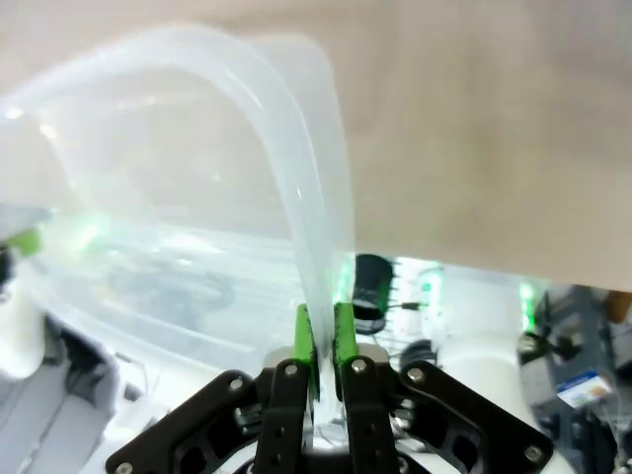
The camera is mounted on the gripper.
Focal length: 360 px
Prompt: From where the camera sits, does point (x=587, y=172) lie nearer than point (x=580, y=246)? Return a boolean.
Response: true

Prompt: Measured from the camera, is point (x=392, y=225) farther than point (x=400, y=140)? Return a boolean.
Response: true

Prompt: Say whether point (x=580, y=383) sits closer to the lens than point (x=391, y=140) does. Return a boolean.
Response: false

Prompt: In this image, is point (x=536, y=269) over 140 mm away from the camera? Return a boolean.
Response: true

